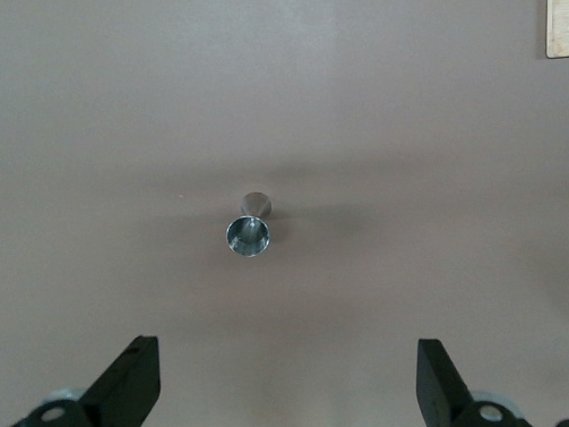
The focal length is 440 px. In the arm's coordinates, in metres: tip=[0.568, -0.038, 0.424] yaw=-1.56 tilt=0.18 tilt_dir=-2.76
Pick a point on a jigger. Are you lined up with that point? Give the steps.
Jigger: pixel (248, 233)
Where the gripper would land: (288, 144)
Offset right in the picture ≈ -0.051 m
Offset up in the picture ≈ -0.085 m
Picture right, in the arm's axes = (cos(yaw), sin(yaw)) = (cos(-1.56), sin(-1.56)) = (0.011, -1.000)
Picture up, in the arm's axes = (-sin(yaw), cos(yaw)) = (1.000, 0.011)
Move = offset right × picture right + offset up × picture up = -0.051 × (0.011, -1.000) + (-0.085) × (1.000, 0.011) = (-0.086, 0.050) m
Target = tip + move = (0.568, -0.038) + (-0.086, 0.050) = (0.482, 0.012) m
Distance to move = √((-0.086)² + 0.050²) = 0.099 m
Lined up (within 0.02 m)? 0.099 ≥ 0.02, so no
